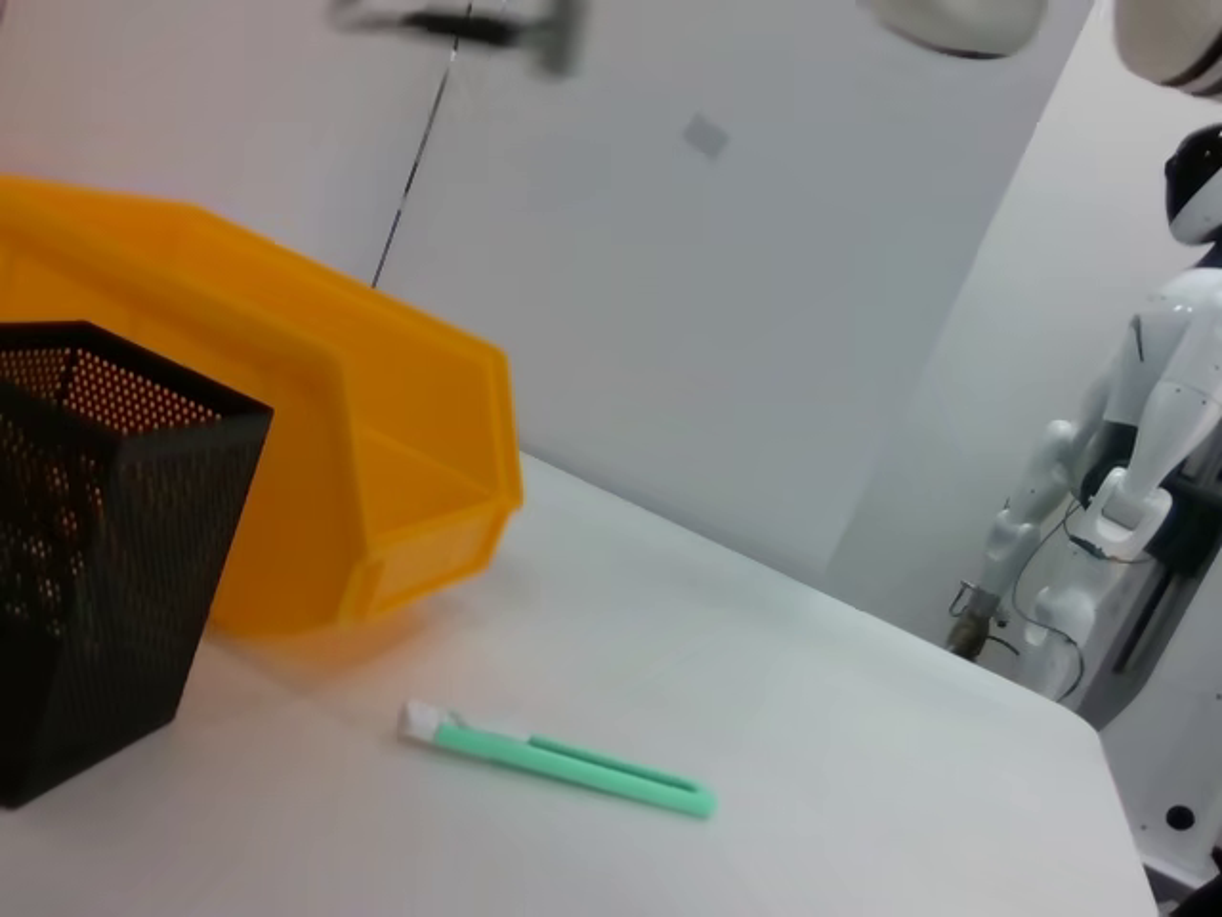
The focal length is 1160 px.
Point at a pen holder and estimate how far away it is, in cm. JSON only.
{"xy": [128, 453], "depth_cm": 28.7}
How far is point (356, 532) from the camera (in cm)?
40.2
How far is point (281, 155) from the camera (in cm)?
70.8
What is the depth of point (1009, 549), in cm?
219.7
